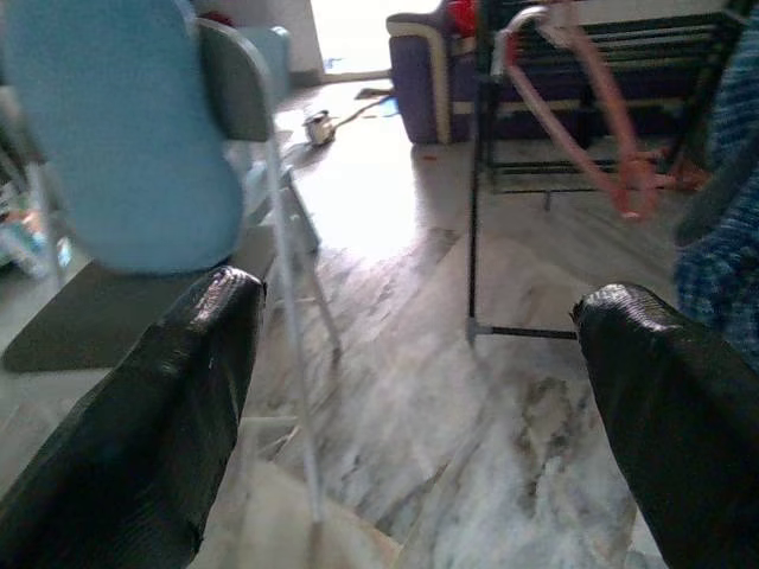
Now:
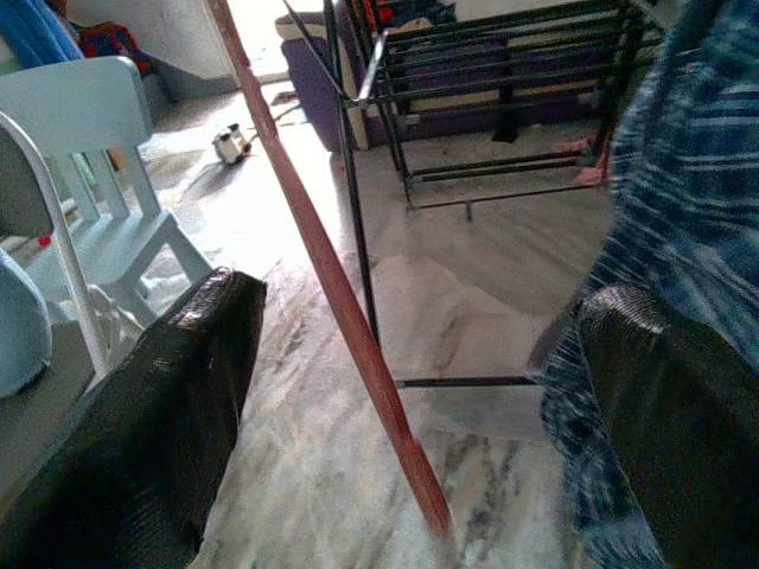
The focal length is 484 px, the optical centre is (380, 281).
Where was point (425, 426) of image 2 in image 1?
[507, 367]
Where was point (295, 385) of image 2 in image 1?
[388, 326]
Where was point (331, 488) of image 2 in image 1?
[424, 407]
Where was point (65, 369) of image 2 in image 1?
[249, 256]
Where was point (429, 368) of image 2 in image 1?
[510, 323]
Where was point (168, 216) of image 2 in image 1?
[288, 171]
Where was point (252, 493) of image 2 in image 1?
[353, 404]
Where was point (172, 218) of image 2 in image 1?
[290, 174]
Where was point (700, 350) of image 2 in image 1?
on the gripper
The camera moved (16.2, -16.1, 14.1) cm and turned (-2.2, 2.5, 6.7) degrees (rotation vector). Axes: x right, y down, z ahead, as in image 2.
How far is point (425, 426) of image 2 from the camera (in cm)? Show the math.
In image 1: (507, 367)
Lens distortion: small
Corrected for the turn = (507, 367) rotated by (2.2, -2.5, -6.7) degrees = (492, 333)
Shift in y = 333 - 426 = -93 px
Pixels from centre = 333 - 281 = 52 px
Depth = (focal length × move down - pixels from centre × move ahead) / shift = (484 × (-16.1) - 52 × 14.1) / (-93) = (-7792.4 - 733.2) / (-93) = -8525.6 / (-93) = 91.7 cm
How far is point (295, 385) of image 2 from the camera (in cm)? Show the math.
In image 1: (388, 326)
Lens distortion: small
Corrected for the turn = (388, 326) rotated by (2.2, -2.5, -6.7) degrees = (371, 307)
Shift in y = 307 - 385 = -78 px
Pixels from centre = 307 - 281 = 26 px
Depth = (focal length × move down - pixels from centre × move ahead) / shift = (484 × (-16.1) - 26 × 14.1) / (-78) = (-7792.4 - 366.6) / (-78) = -8159 / (-78) = 104.6 cm
